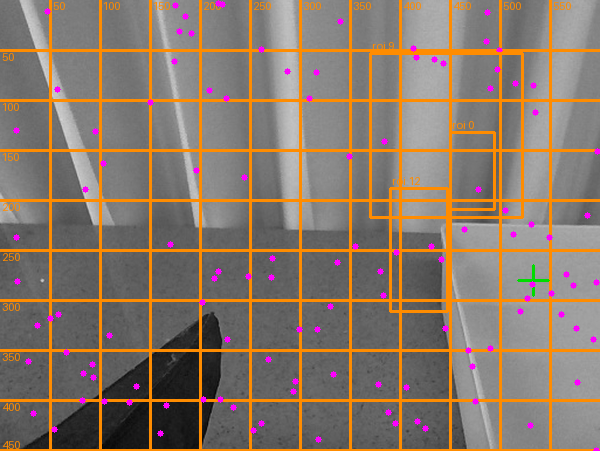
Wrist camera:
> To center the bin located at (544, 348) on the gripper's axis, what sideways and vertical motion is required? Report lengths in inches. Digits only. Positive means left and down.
[-7, +12]
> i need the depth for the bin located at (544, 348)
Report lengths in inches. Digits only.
20
